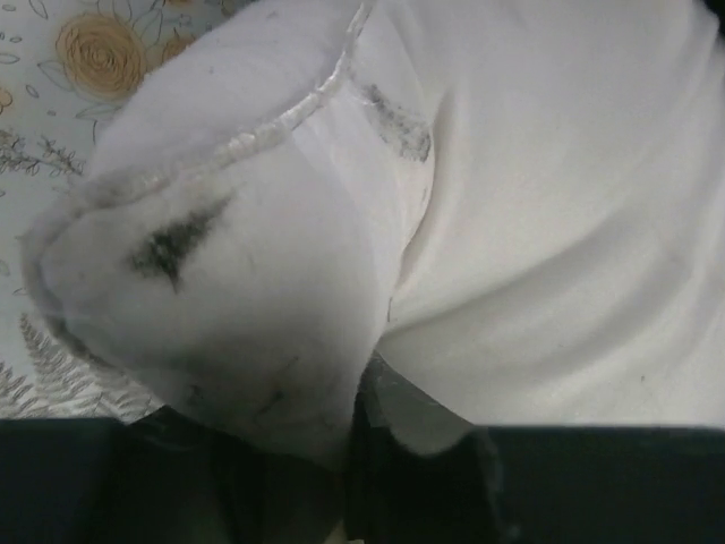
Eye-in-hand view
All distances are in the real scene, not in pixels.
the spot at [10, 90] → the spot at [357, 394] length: 205 mm
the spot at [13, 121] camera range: 194 mm
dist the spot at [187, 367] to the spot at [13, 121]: 188 mm
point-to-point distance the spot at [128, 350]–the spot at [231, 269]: 20 mm
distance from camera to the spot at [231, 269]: 71 mm
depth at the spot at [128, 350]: 71 mm
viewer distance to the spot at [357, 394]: 93 mm
